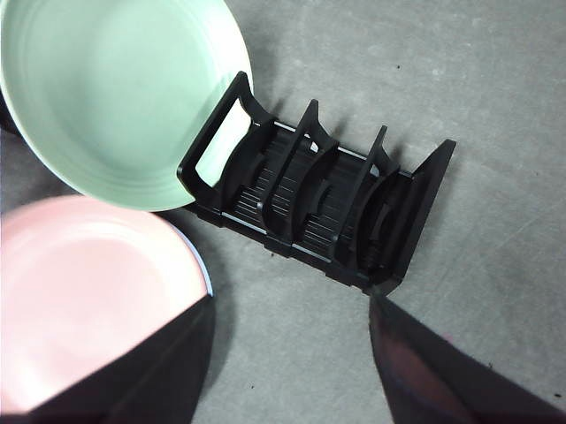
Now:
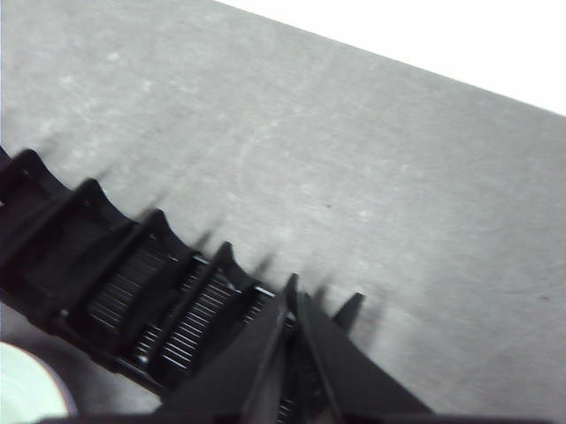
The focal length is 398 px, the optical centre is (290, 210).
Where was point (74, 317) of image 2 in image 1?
[186, 175]
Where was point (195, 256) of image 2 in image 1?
[275, 122]
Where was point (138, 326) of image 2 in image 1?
[235, 186]
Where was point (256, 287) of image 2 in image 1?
[337, 147]
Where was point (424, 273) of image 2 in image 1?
[499, 127]
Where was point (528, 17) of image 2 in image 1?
out of view
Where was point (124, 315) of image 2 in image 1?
[223, 176]
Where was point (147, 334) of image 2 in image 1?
[243, 194]
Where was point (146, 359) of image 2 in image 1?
[261, 205]
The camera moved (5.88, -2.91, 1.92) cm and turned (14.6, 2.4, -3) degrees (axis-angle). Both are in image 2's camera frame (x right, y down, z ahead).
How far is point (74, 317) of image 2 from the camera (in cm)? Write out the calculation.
In image 1: (186, 175)
Lens distortion: small
With the camera's turn undone = (186, 175) rotated by (-14.6, -2.4, 3) degrees = (166, 271)
Disparity in x = 166 − 74 = 92 px
Pixels from centre = 166 − 290 = -124 px
Depth = (focal length × move right − pixels from centre × move ahead) / disparity = (398 × 5.88 − (-124) × 1.92) / 92 = (2340.24 − (-238.08)) / 92 = 2578.32 / 92 = 28.0 cm
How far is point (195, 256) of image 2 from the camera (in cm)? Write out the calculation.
In image 1: (275, 122)
Lens distortion: small
With the camera's turn undone = (275, 122) rotated by (-14.6, -2.4, 3) degrees = (261, 224)
Disparity in x = 261 − 195 = 66 px
Pixels from centre = 261 − 290 = -29 px
Depth = (focal length × move right − pixels from centre × move ahead) / disparity = (398 × 5.88 − (-29) × 1.92) / 66 = (2340.24 − (-55.68)) / 66 = 2395.92 / 66 = 36.3 cm
